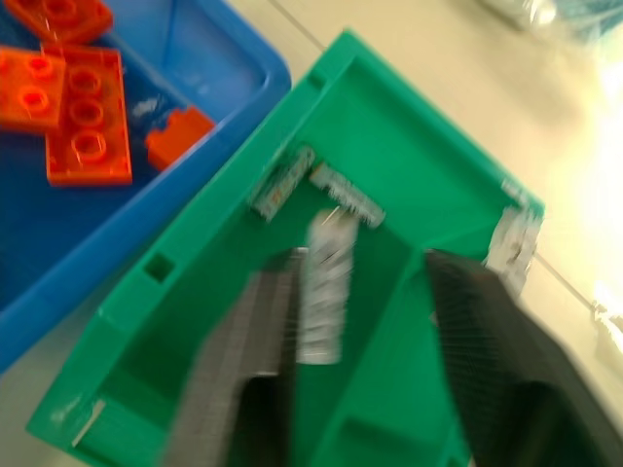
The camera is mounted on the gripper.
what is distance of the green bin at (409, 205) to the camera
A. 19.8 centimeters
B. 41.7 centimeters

A

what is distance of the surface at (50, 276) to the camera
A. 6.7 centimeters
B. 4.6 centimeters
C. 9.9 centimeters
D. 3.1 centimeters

C

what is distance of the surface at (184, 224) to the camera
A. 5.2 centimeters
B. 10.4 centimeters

B

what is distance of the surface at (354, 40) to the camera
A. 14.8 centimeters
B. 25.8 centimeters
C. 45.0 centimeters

A

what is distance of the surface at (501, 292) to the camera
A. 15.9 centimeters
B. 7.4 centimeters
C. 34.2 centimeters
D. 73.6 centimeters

B

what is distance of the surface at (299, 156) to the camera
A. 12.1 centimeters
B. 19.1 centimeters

B

